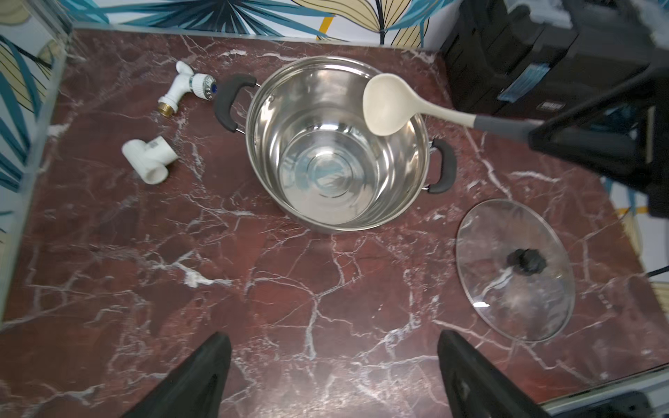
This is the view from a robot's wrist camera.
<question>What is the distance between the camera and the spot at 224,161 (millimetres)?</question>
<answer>Roughly 409 millimetres.</answer>
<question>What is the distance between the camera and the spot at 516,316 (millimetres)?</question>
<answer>Roughly 418 millimetres.</answer>
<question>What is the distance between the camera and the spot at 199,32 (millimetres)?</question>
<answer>Roughly 488 millimetres.</answer>
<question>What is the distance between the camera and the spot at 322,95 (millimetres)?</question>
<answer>Roughly 392 millimetres.</answer>
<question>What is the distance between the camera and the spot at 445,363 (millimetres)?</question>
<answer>Roughly 90 millimetres.</answer>
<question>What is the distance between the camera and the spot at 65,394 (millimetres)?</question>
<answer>Roughly 286 millimetres.</answer>
